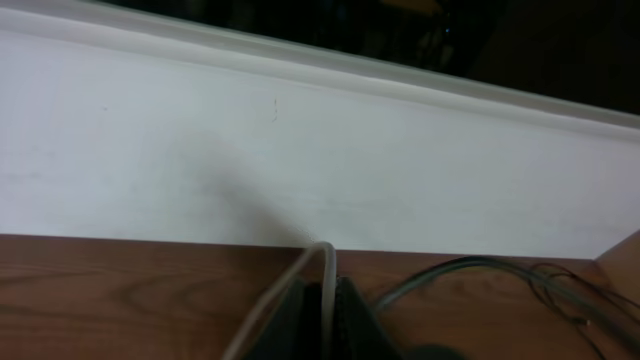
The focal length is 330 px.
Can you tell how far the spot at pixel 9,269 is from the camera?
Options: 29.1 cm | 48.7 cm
48.7 cm
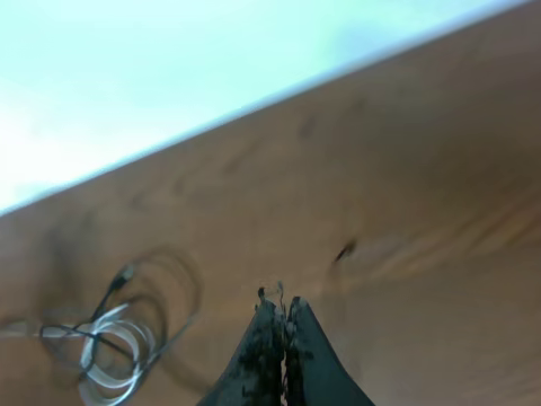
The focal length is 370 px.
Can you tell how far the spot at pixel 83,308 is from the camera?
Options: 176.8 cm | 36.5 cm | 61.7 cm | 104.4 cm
61.7 cm
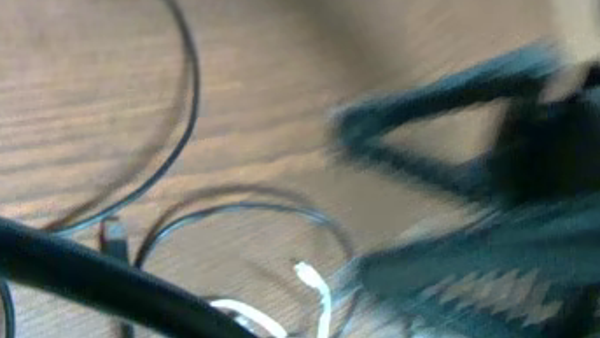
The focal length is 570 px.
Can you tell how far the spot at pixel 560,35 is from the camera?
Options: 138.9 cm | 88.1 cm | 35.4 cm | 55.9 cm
88.1 cm
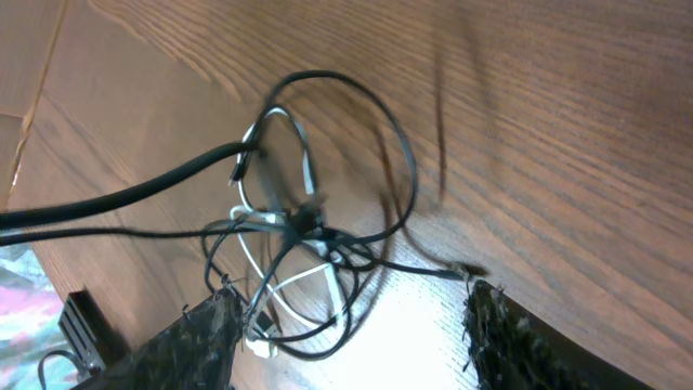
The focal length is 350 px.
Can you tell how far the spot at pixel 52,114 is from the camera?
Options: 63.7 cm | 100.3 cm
63.7 cm
